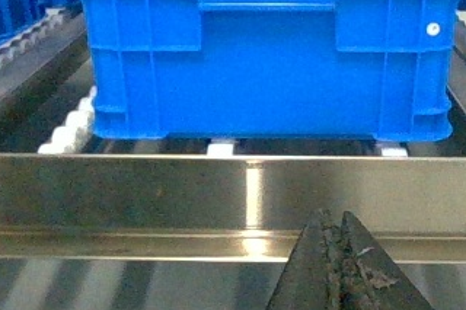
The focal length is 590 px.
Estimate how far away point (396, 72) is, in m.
0.483
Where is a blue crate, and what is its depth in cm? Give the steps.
Pixel: (259, 22)
Edge pixels: (87, 21), (453, 23)
Size in the image = √((453 - 87)² + (23 - 21)²) = 366 px
Actual size ≈ 29.4 cm
Depth = focal length · actual size / size in the image = 590 · 29.4 / 366 = 47.4 cm
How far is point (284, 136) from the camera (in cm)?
51.4
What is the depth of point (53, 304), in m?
0.833
